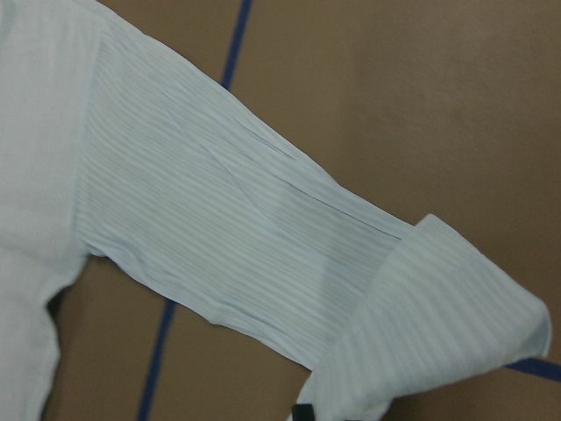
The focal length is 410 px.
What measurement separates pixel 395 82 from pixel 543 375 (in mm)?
215

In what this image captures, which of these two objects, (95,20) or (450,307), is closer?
(450,307)

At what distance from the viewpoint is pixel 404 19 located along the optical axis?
306 millimetres

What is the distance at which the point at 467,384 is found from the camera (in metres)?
0.25

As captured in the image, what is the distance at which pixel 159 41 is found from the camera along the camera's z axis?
1.170 feet

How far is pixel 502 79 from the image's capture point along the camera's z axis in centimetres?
28.1

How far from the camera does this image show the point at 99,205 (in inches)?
13.31

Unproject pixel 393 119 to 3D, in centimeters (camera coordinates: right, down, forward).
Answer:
(8.1, -6.5, 29.4)

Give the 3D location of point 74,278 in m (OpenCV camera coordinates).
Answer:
(-0.170, 0.057, 0.333)

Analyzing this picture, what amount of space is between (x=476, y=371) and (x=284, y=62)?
251 millimetres

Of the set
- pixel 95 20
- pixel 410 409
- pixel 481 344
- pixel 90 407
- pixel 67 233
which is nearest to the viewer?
pixel 481 344

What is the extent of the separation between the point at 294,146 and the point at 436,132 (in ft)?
0.33

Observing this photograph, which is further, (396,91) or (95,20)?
(95,20)

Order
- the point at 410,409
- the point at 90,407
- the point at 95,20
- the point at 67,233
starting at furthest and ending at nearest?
the point at 95,20 → the point at 67,233 → the point at 90,407 → the point at 410,409

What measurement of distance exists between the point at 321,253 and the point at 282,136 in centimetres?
9.5

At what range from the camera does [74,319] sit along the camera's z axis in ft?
1.07

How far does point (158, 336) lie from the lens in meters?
0.31

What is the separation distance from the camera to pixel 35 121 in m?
0.37

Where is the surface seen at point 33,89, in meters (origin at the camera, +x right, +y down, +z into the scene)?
(-0.232, -0.113, 0.379)

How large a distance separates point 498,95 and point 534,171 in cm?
5.8

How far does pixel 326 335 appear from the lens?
0.28 meters

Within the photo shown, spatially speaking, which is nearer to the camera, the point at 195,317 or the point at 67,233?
the point at 195,317

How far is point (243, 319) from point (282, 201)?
0.299 ft
